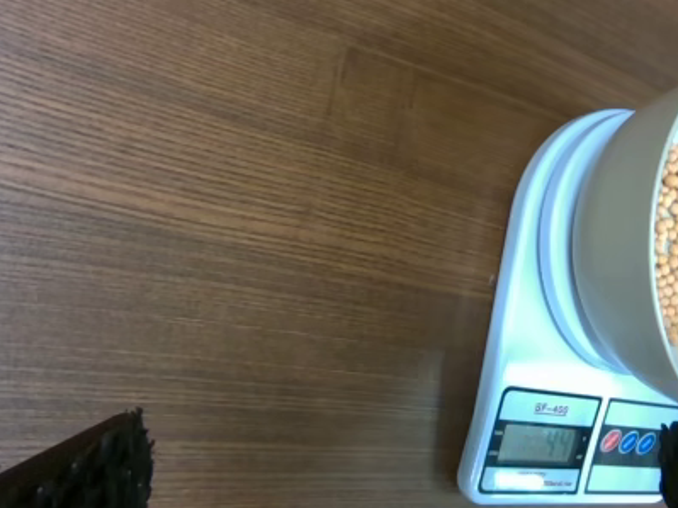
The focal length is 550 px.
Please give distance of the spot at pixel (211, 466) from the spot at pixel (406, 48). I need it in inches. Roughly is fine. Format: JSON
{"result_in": 8}
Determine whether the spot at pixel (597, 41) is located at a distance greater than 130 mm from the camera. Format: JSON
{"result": true}
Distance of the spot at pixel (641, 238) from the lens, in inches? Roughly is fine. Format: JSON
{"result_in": 8}
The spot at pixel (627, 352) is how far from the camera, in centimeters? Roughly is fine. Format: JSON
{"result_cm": 22}
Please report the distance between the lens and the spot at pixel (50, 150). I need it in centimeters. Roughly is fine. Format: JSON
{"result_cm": 22}
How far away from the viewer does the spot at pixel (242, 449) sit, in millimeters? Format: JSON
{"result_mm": 242}
